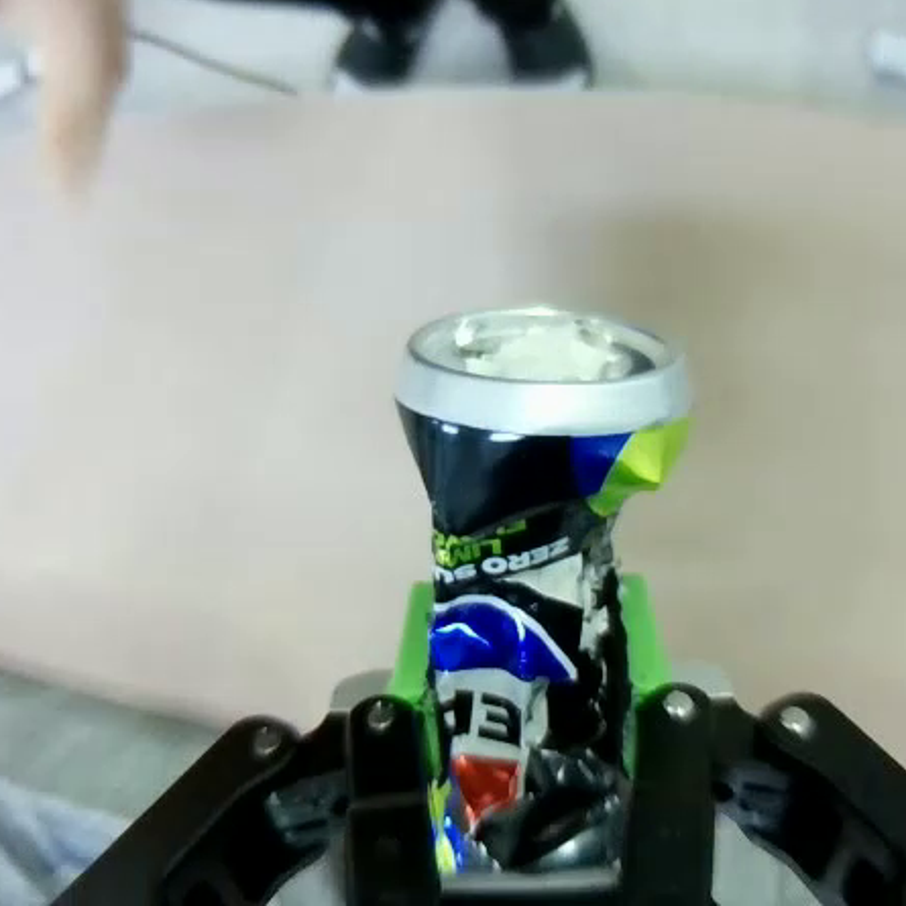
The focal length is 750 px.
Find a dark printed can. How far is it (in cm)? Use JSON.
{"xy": [544, 416], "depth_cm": 10.5}
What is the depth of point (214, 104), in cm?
23.1
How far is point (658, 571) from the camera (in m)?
0.260
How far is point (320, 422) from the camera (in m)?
0.266
